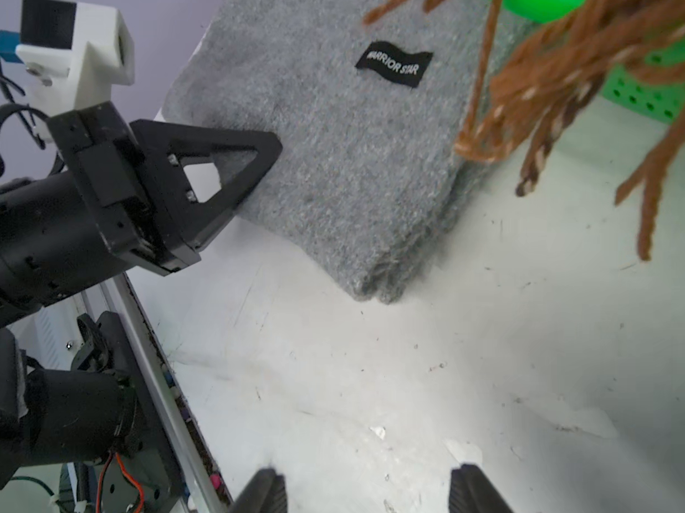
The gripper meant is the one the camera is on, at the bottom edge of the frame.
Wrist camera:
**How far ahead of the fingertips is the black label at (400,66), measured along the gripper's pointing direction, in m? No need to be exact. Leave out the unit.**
0.17

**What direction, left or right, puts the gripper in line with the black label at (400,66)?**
right

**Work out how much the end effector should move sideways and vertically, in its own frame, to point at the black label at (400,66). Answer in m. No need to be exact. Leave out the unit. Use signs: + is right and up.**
[0.02, 0.09]

